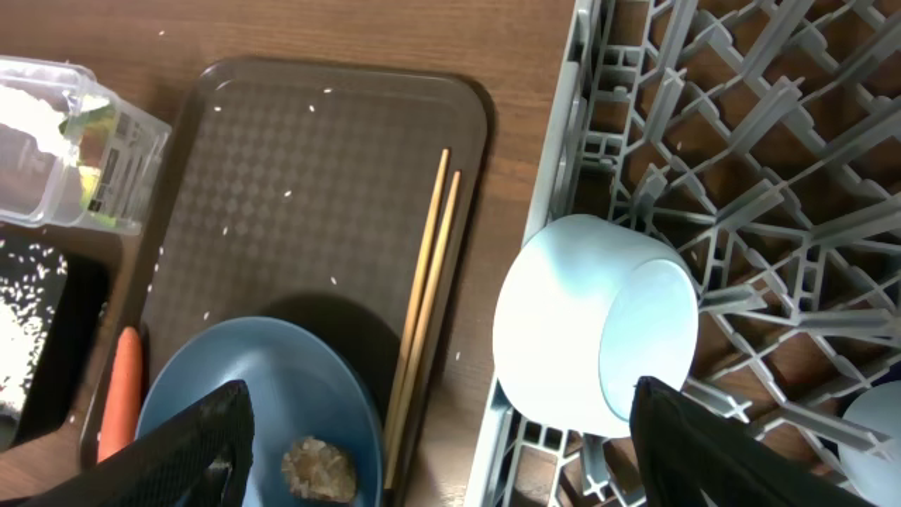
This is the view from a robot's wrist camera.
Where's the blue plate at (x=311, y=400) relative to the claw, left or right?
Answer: left
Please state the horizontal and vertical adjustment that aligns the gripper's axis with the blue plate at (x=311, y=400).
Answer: left: 10.4cm / down: 17.7cm
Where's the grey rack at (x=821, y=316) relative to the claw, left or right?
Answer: right
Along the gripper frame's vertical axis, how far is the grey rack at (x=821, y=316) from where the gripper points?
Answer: down: 6.6cm
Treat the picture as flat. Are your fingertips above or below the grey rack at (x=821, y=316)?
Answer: below
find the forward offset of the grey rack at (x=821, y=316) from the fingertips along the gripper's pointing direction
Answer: 14.3cm
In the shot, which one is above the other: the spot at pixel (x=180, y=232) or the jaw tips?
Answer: the spot at pixel (x=180, y=232)
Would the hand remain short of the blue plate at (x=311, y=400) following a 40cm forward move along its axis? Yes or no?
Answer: no
